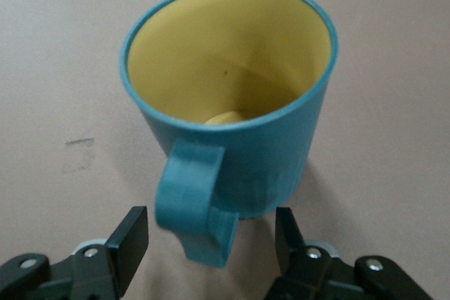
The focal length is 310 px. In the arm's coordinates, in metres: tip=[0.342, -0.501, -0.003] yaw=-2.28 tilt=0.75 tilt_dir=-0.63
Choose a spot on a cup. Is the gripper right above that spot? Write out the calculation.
Cup: at (236, 96)
Going straight down, the gripper lands at: (210, 232)
Offset right in the picture ≈ 0.016 m
Offset up in the picture ≈ 0.076 m
Picture right, in the arm's axes = (cos(yaw), sin(yaw)) = (cos(-2.28), sin(-2.28)) = (-0.651, -0.759)
Picture up, in the arm's axes = (-sin(yaw), cos(yaw)) = (0.759, -0.651)
Move = offset right × picture right + offset up × picture up = 0.016 × (-0.651, -0.759) + 0.076 × (0.759, -0.651) = (0.047, -0.062) m
New position = tip + move = (0.342, -0.501) + (0.047, -0.062) = (0.389, -0.563) m
Length of the move = √(0.047² + (-0.062)²) = 0.078 m
Lined up (within 0.02 m)? 0.078 ≥ 0.02, so no
